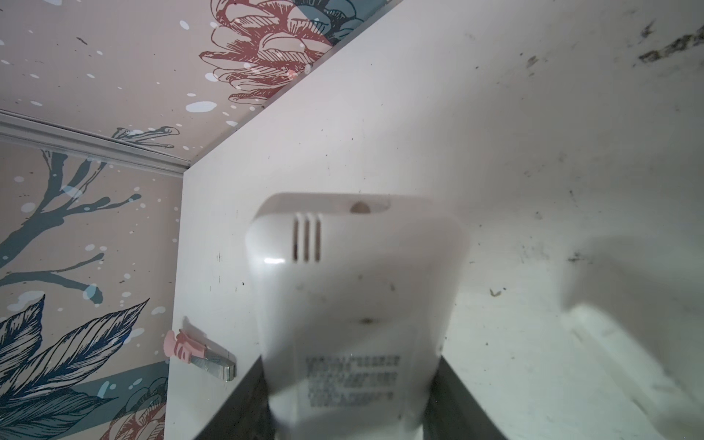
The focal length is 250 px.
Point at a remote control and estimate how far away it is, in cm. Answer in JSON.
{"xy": [354, 285], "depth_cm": 5.6}
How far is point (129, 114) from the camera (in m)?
0.478
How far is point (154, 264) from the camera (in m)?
0.611
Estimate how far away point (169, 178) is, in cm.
65.8
